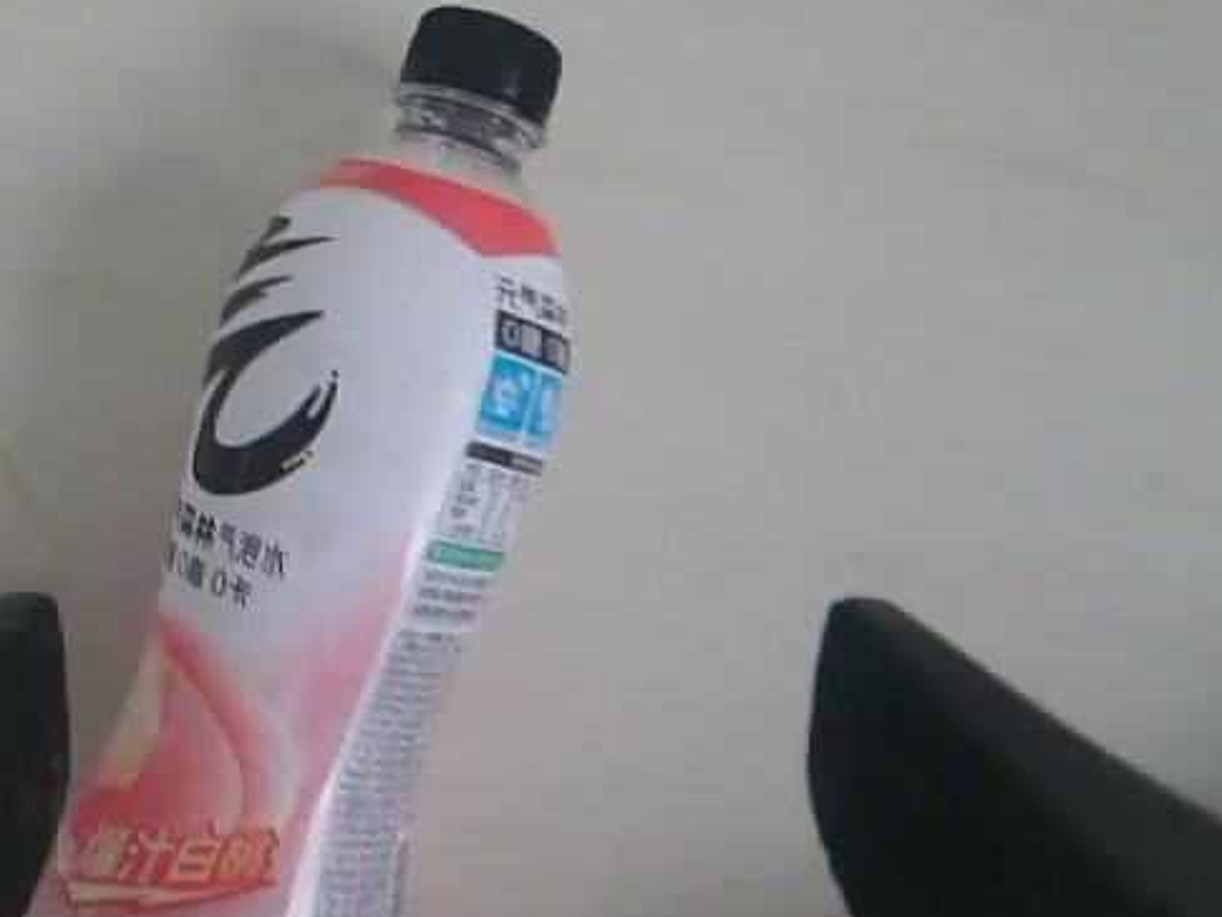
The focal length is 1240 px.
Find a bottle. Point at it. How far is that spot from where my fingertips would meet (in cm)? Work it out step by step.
Where the fingertips would meet: at (452, 690), depth: about 12.0 cm
Bottle: at (386, 366), depth: about 20.8 cm
Ahead = object depth - fingertip depth = 20.8 - 12.0 = 8.8 cm
Right of the fingertips: about -1.0 cm
Down from the fingertips: about -3.0 cm
Distance = sqrt(ahead^2 + right^2 + down^2) = sqrt(8.8^2 + (-1.0)^2 + (-3.0)^2) = 9.4 cm
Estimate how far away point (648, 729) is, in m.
0.271
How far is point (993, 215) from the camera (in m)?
0.282
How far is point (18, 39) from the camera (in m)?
0.273
